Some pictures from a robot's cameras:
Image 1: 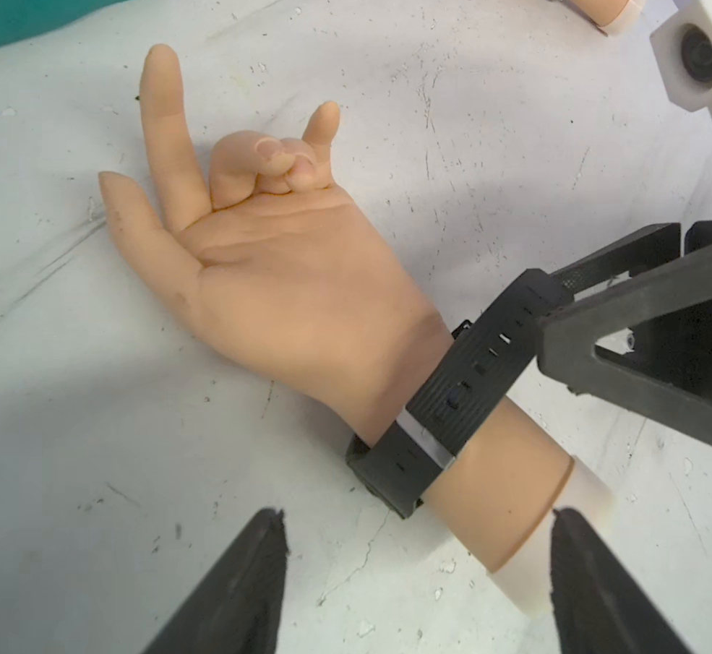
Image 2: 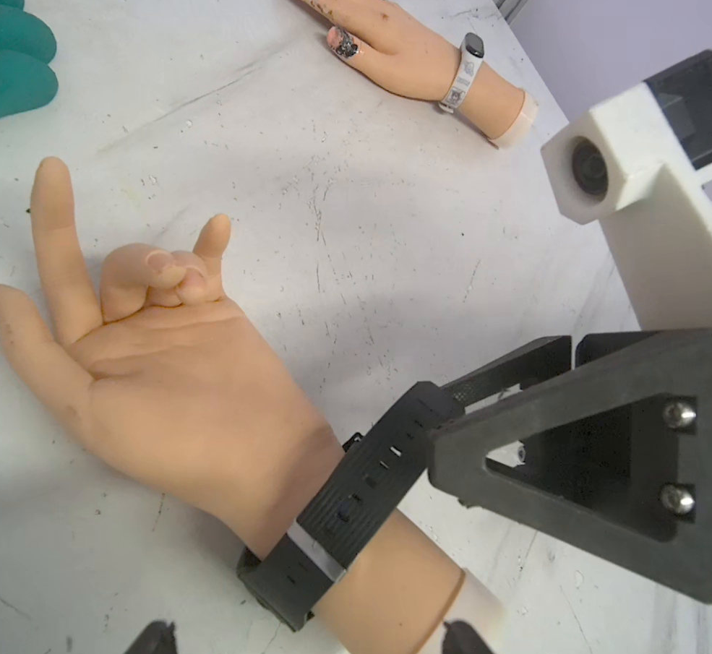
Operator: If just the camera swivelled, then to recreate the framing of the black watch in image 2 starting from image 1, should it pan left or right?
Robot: Right.
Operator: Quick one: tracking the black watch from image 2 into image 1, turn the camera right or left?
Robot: Right.
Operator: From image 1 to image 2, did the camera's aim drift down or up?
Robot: Up.
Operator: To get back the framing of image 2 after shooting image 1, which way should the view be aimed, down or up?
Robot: Up.
